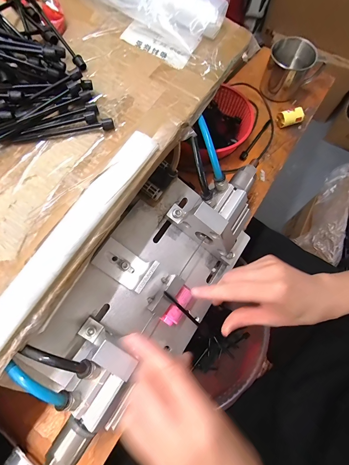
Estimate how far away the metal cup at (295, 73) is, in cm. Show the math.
Endpoints: (260, 91), (313, 44)
Physical size: about 12.2 cm
Size in the image = sqrt((313 - 260)^2 + (91 - 44)^2) = 71 px
Focal length: about 250 px
Distance = focal length * physical size / size in the image = 250 * 12.2 / 71 = 43.0 cm
